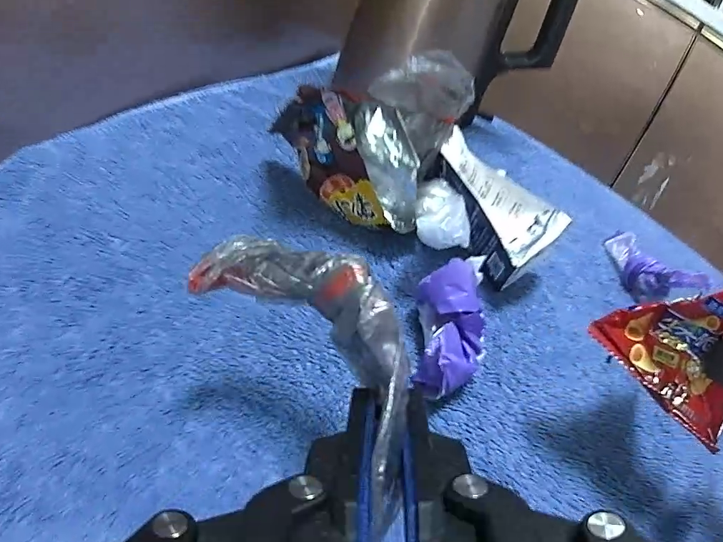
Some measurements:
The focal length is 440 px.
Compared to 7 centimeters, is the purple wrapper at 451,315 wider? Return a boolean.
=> false
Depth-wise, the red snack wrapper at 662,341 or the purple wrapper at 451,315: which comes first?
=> the red snack wrapper
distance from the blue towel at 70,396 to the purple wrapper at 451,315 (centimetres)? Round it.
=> 18 centimeters
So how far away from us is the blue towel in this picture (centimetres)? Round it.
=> 15 centimeters
